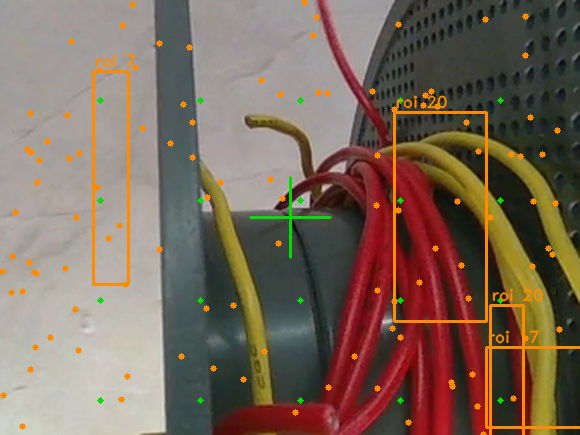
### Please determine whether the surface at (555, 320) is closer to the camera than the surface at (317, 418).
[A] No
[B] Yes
A

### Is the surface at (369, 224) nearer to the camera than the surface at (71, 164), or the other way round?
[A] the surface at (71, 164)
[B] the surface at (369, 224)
B

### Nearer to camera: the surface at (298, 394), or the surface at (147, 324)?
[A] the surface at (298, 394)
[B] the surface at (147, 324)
A

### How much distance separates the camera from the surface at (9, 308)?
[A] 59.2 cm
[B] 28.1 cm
B

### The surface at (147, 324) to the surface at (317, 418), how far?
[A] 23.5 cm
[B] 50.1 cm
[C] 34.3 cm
A

